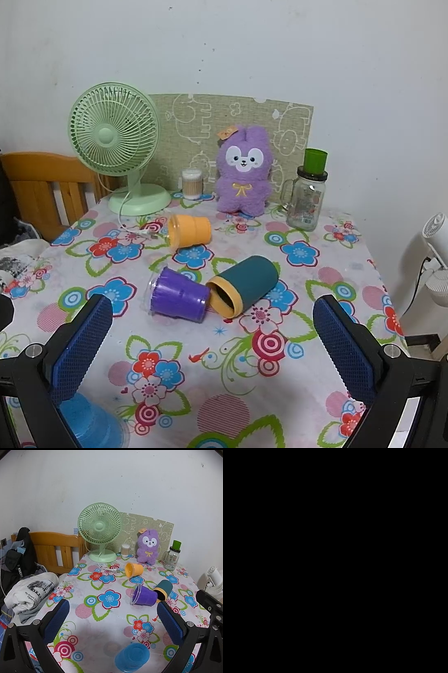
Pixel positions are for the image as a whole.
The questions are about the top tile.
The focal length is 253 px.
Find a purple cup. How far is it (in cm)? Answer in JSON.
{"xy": [180, 294], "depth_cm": 32.1}
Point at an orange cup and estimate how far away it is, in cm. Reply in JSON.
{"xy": [190, 230], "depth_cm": 46.8}
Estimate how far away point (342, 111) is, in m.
0.545
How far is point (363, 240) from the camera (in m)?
0.542
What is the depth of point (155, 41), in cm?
53.2
